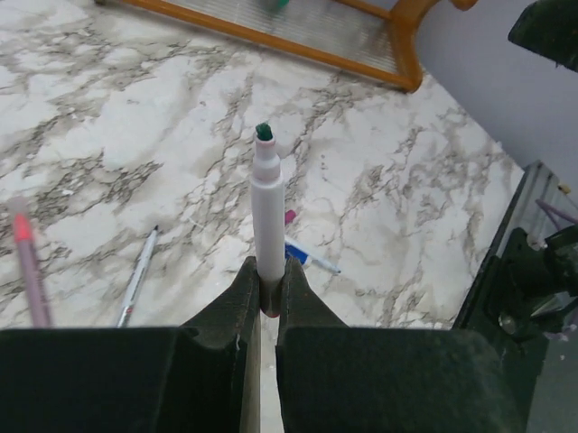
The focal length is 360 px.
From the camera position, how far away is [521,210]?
2.040 feet

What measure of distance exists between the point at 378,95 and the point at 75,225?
483mm

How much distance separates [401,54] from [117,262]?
23.06 inches

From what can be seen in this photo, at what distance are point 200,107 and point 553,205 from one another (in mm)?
671

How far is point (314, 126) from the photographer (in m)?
0.492

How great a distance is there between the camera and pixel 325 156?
477 mm

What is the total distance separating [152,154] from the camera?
1.223ft

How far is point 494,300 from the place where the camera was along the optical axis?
1.596ft

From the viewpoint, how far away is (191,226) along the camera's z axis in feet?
1.177

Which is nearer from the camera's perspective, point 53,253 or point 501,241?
point 53,253

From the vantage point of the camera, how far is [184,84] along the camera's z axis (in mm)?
428

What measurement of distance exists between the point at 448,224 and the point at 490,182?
168 millimetres

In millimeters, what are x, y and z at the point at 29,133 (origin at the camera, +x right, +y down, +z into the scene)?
(-247, -82, 330)

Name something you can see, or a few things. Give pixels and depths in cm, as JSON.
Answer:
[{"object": "orange rack", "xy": [407, 64], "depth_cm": 62.0}, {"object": "white pen", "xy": [265, 204], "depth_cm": 9.6}]

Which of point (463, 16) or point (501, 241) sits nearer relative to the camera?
point (501, 241)

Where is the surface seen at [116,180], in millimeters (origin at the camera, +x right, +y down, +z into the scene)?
(-173, -39, 346)

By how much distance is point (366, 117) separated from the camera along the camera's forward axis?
21.57 inches
